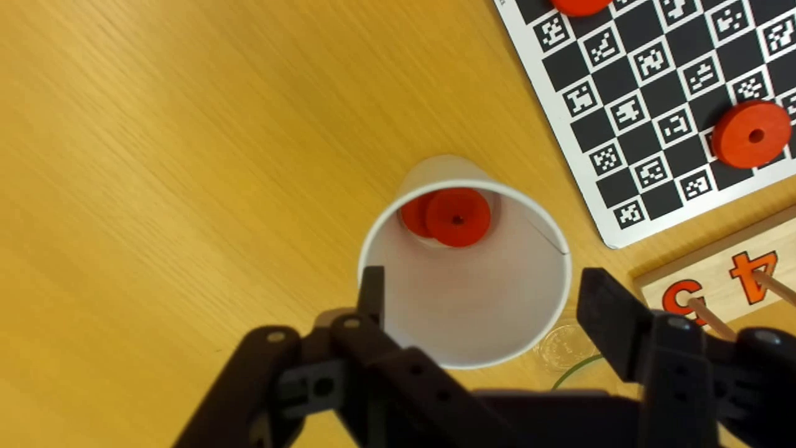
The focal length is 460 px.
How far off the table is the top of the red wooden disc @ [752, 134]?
0.8 inches.
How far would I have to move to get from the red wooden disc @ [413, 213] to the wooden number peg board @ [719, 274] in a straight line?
8.0 inches.
